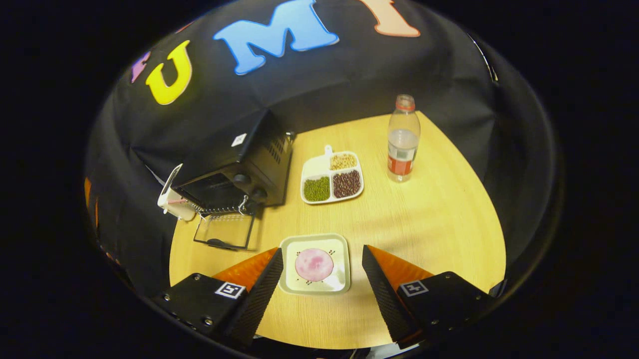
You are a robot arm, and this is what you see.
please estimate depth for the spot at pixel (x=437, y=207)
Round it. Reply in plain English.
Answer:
The spot at pixel (x=437, y=207) lies at roughly 29 cm from the camera.
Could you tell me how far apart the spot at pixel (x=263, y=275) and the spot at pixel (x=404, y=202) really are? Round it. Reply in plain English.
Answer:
The segment joining the spot at pixel (x=263, y=275) and the spot at pixel (x=404, y=202) has a length of 33 cm.
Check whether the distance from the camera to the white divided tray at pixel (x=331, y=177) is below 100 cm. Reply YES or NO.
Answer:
YES
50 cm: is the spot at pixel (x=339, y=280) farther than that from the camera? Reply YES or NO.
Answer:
NO
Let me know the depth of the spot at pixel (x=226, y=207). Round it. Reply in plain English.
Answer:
The spot at pixel (x=226, y=207) sits 40 cm from the camera.
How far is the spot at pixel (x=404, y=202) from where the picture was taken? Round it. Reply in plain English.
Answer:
The estimated depth of the spot at pixel (x=404, y=202) from the camera is 32 cm.
